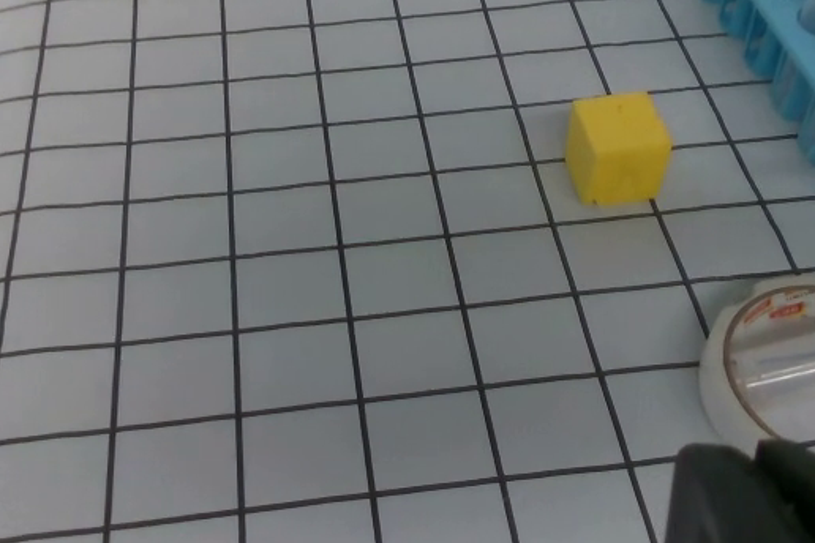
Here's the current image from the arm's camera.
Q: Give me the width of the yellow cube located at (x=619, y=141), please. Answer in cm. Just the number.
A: 5.3
